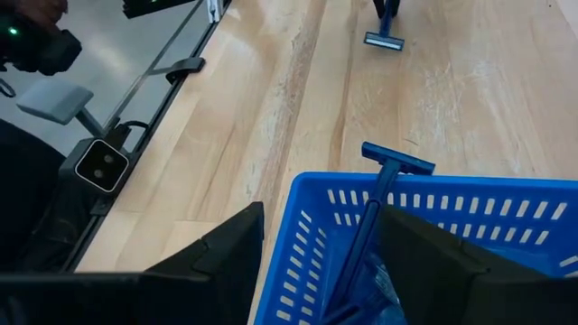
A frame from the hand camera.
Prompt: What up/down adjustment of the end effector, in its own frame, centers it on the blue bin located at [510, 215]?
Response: Down 2.2 cm.

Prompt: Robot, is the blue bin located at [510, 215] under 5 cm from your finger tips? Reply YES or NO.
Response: NO.

